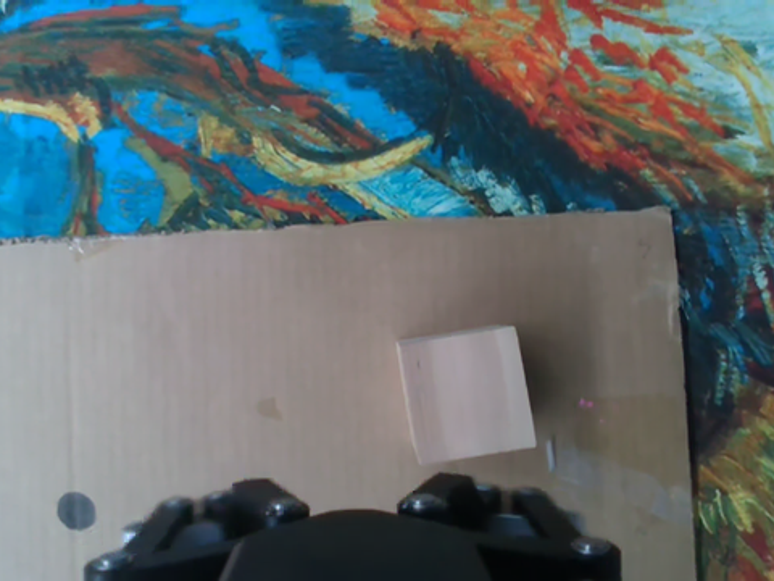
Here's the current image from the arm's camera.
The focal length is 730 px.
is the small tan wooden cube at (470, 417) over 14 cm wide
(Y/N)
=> N
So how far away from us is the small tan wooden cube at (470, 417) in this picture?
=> 0.359 m
